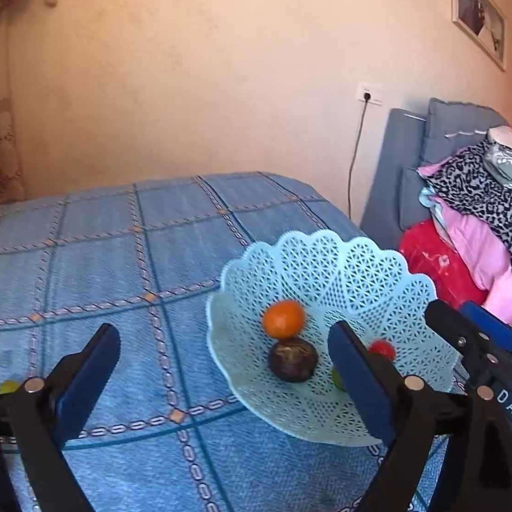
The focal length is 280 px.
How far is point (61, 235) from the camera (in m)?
0.353
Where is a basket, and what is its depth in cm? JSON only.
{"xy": [365, 264], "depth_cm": 27.5}
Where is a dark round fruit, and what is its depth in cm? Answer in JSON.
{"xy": [293, 360], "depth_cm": 20.5}
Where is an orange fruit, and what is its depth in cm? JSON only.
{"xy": [284, 319], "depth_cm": 22.7}
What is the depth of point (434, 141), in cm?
110.3
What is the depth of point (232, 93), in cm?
97.9
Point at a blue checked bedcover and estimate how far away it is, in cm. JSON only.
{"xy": [88, 274], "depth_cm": 29.9}
